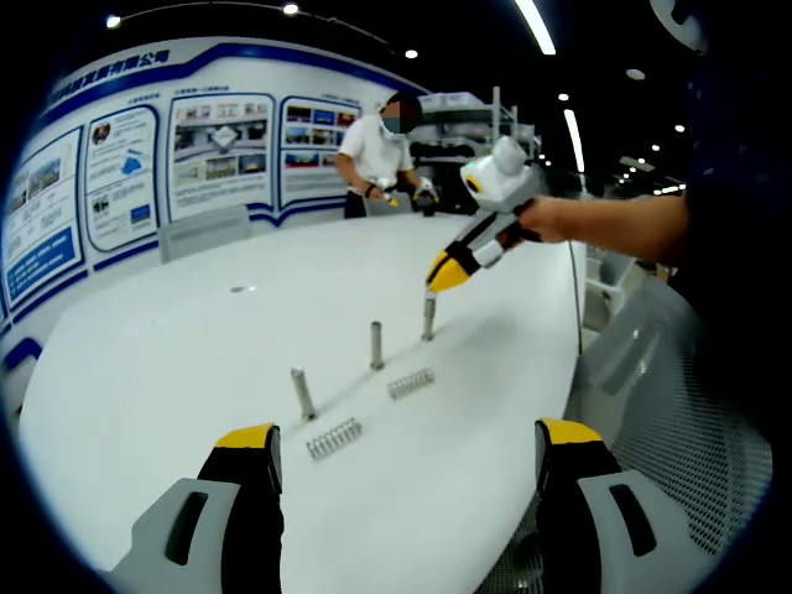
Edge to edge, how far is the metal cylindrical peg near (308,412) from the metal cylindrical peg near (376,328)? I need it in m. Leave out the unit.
0.091
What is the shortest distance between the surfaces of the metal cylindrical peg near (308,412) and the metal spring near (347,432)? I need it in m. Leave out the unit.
0.029
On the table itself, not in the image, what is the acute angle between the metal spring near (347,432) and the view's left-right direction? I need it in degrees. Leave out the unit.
43
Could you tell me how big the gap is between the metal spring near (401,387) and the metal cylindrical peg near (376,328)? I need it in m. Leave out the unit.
0.027
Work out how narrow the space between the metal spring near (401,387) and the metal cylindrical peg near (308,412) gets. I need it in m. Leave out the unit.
0.080
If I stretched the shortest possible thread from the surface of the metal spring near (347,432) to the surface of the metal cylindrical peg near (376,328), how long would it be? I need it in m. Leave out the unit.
0.085
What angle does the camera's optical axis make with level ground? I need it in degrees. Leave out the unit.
25
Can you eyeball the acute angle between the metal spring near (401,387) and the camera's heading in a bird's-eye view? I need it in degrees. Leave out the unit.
57
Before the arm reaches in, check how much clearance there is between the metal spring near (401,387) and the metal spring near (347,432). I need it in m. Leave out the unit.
0.055
